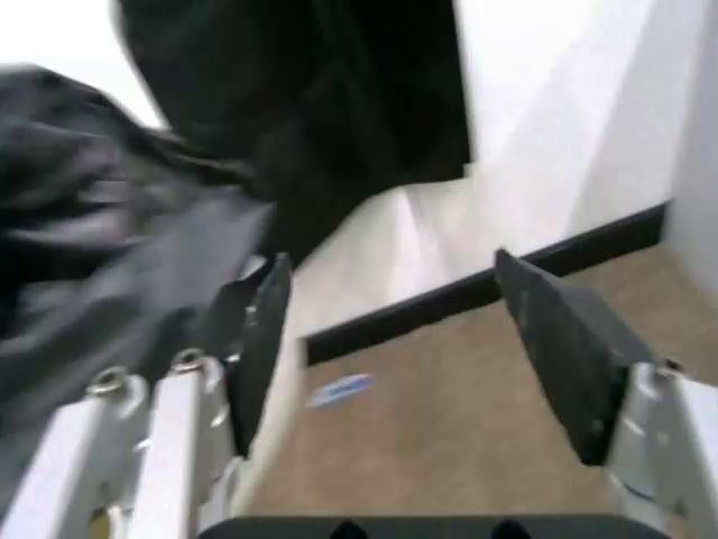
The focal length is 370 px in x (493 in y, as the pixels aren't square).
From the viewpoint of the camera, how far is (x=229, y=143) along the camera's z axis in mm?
384

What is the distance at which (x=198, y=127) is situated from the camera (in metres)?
0.374

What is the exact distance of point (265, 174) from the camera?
407mm
